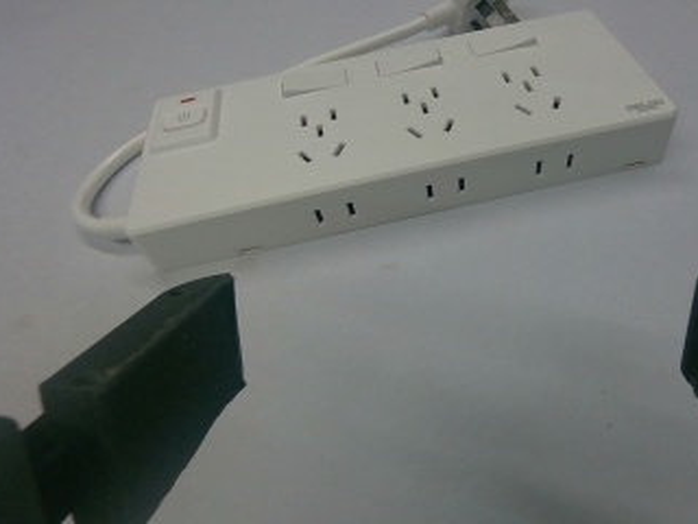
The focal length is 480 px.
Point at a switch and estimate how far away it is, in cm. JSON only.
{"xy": [188, 114], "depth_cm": 20.8}
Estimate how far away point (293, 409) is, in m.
0.150
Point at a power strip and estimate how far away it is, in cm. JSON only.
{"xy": [391, 136], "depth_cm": 18.7}
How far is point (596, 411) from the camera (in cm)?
13.9
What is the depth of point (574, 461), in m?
0.132
